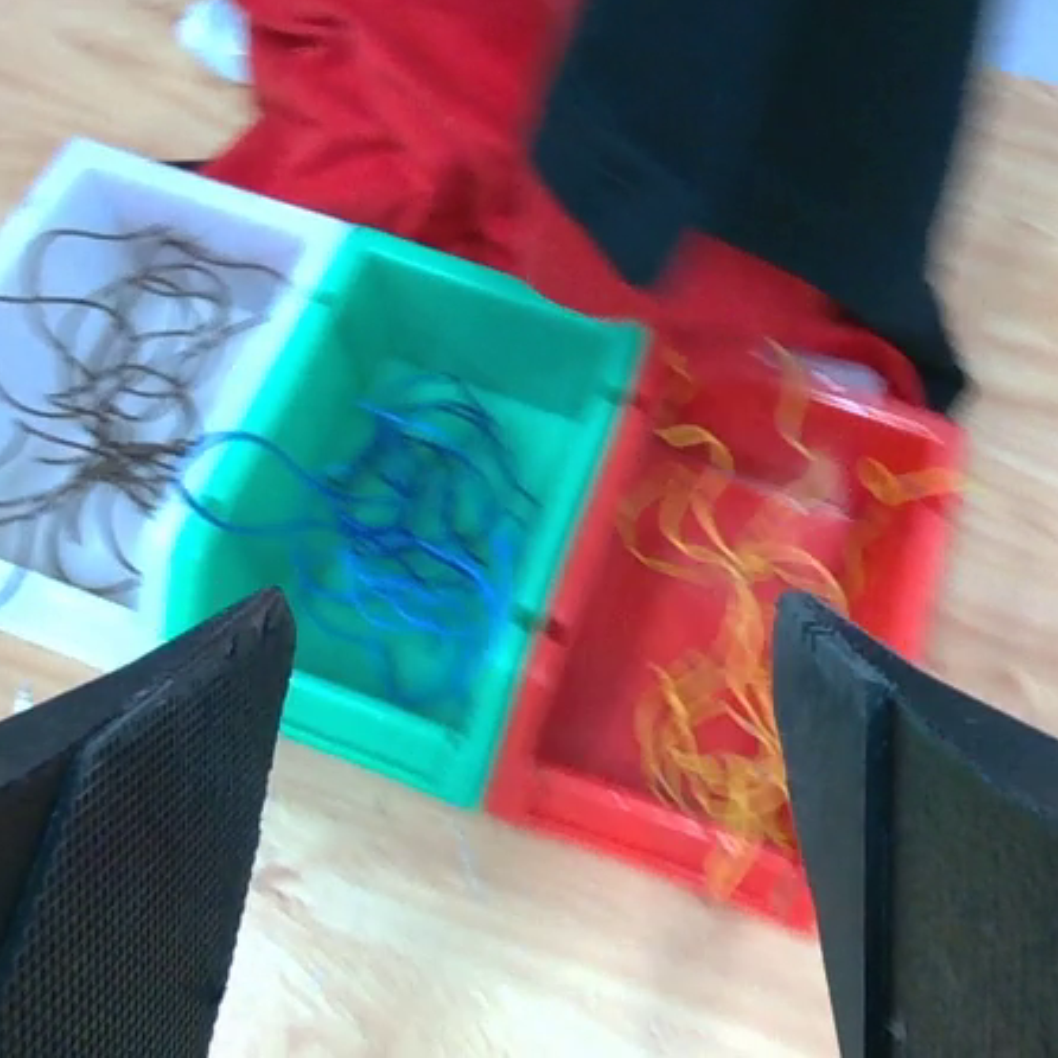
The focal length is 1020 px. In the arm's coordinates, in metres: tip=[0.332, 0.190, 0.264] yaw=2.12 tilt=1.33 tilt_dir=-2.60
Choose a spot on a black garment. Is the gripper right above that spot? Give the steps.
Black garment: at (755, 96)
Spot straight below the gripper: (523, 828)
Offset right in the picture ≈ 0.036 m
Offset up in the picture ≈ 0.094 m
Picture right, in the arm's axes = (cos(yaw), sin(yaw)) = (cos(2.12), sin(2.12)) = (-0.522, 0.853)
Picture up, in the arm's axes = (-sin(yaw), cos(yaw)) = (-0.853, -0.522)
Move = offset right × picture right + offset up × picture up = 0.036 × (-0.522, 0.853) + 0.094 × (-0.853, -0.522) = (-0.099, -0.018) m
Goal = tip + move = (0.332, 0.190) + (-0.099, -0.018) = (0.233, 0.172) m
Length of the move = √((-0.099)² + (-0.018)²) = 0.101 m
Lined up (within 0.02 m)? 0.101 ≥ 0.02, so no
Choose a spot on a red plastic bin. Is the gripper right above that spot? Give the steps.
Red plastic bin: at (629, 617)
Spot straight below the gripper: (523, 828)
Offset right in the picture ≈ 0.039 m
Offset up in the picture ≈ 0.084 m
Picture right, in the arm's axes = (cos(yaw), sin(yaw)) = (cos(2.12), sin(2.12)) = (-0.522, 0.853)
Picture up, in the arm's axes = (-sin(yaw), cos(yaw)) = (-0.853, -0.522)
Move = offset right × picture right + offset up × picture up = 0.039 × (-0.522, 0.853) + 0.084 × (-0.853, -0.522) = (-0.092, -0.011) m
Goal = tip + move = (0.332, 0.190) + (-0.092, -0.011) = (0.240, 0.179) m
Length of the move = √((-0.092)² + (-0.011)²) = 0.093 m
Lined up (within 0.02 m)? 0.093 ≥ 0.02, so no
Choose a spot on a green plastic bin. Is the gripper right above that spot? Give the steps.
Green plastic bin: at (418, 311)
Spot straight below the gripper: (523, 828)
Offset right in the picture ≈ -0.048 m
Offset up in the picture ≈ 0.194 m
Picture right, in the arm's axes = (cos(yaw), sin(yaw)) = (cos(2.12), sin(2.12)) = (-0.522, 0.853)
Picture up, in the arm's axes = (-sin(yaw), cos(yaw)) = (-0.853, -0.522)
Move = offset right × picture right + offset up × picture up = -0.048 × (-0.522, 0.853) + 0.194 × (-0.853, -0.522) = (-0.140, -0.142) m
Goal = tip + move = (0.332, 0.190) + (-0.140, -0.142) = (0.192, 0.048) m
Length of the move = √((-0.140)² + (-0.142)²) = 0.199 m
Lined up (within 0.02 m)? 0.199 ≥ 0.02, so no
